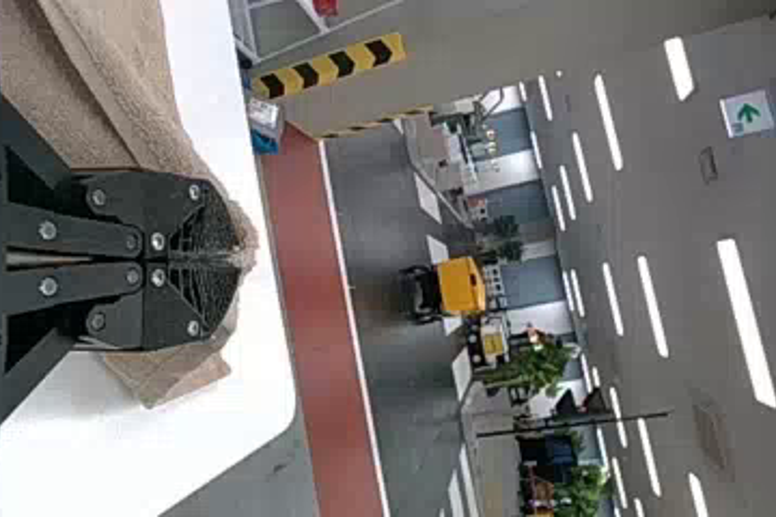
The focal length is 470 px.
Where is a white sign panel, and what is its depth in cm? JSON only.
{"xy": [729, 123], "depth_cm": 261.0}
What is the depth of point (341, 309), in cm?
297.0
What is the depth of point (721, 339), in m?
3.996
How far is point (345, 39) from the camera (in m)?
2.201
